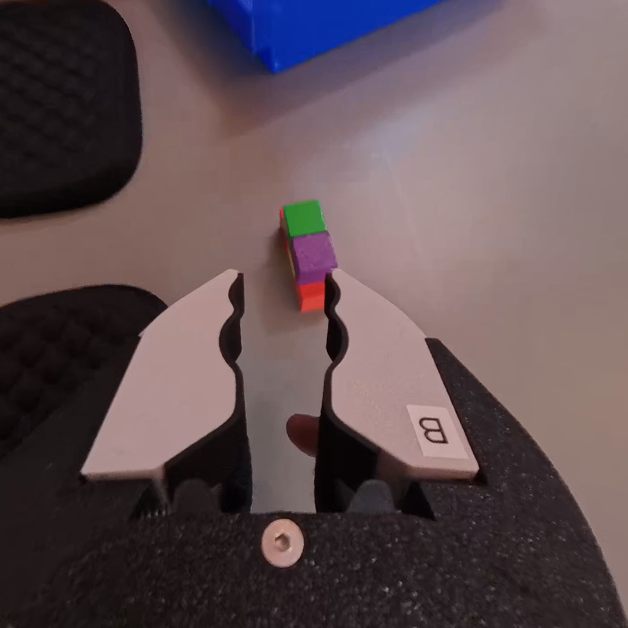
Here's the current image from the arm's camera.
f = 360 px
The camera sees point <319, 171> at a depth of 24.3 centimetres.
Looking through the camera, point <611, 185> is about 25.9 centimetres away.
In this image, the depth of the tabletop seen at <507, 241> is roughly 24.0 centimetres.
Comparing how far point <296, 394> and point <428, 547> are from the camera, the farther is point <296, 394>.
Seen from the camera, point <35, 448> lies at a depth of 6.3 centimetres.
